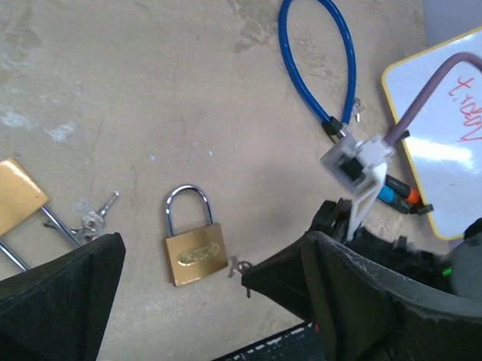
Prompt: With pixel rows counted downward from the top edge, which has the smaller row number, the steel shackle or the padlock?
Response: the steel shackle

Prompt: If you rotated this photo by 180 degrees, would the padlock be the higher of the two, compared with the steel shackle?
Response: yes

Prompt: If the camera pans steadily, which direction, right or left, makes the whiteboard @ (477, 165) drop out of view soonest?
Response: left

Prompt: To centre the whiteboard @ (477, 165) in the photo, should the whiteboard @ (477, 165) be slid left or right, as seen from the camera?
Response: left

